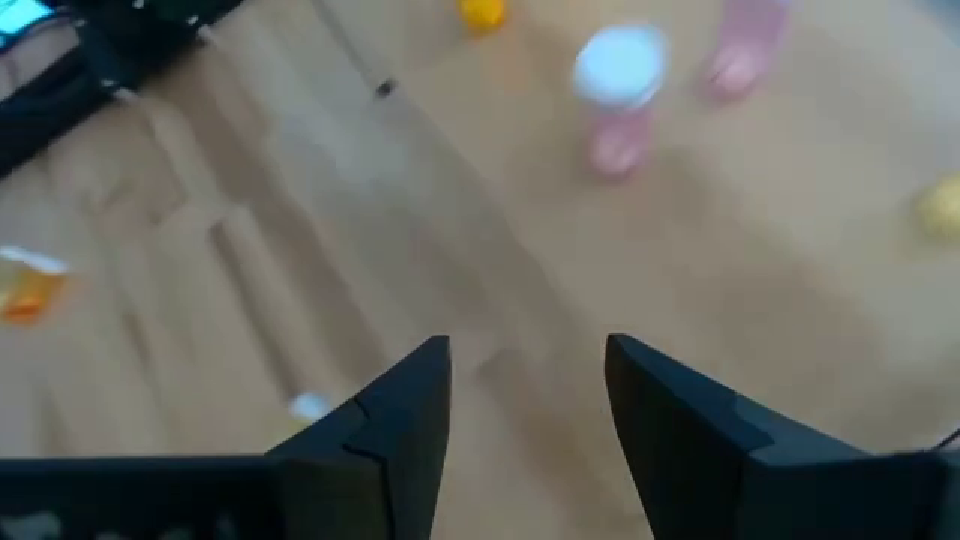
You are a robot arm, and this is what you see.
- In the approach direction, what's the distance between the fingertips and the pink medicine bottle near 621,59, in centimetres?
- About 7.7 centimetres.
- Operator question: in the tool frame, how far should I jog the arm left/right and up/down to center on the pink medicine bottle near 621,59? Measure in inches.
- Right by 1.3 inches, then up by 2.5 inches.
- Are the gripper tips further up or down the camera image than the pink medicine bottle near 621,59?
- Down.
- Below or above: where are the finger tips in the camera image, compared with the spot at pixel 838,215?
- Below.
